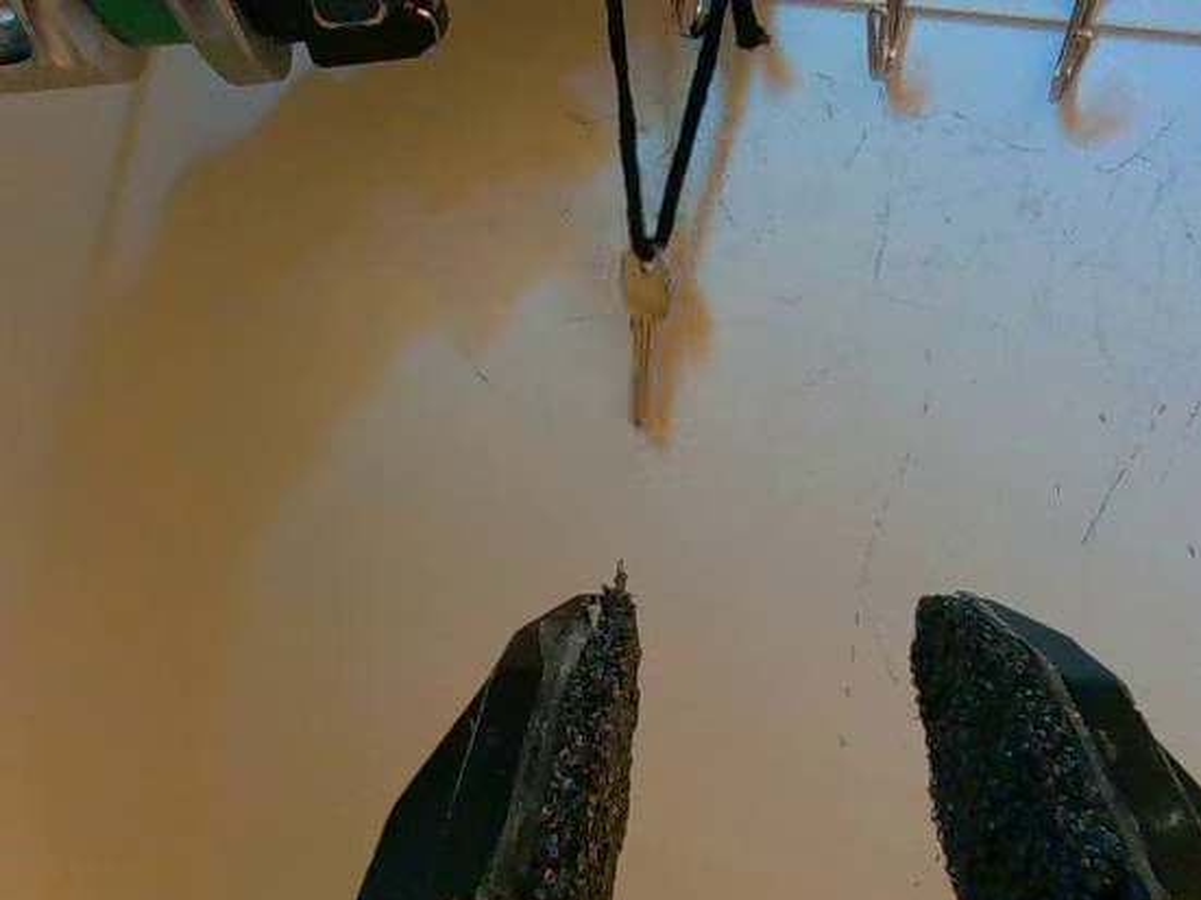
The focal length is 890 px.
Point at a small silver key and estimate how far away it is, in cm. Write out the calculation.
Position in the image: (646, 277)
Endpoints: (646, 262), (646, 426)
Size in the image = 426 − 262 = 164 px
Actual size ≈ 4.6 cm
Distance = focal length × actual size / size in the image = 890 × 4.6 / 164 = 25.0 cm
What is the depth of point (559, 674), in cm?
8.6
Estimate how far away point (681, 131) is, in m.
0.227
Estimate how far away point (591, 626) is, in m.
0.095
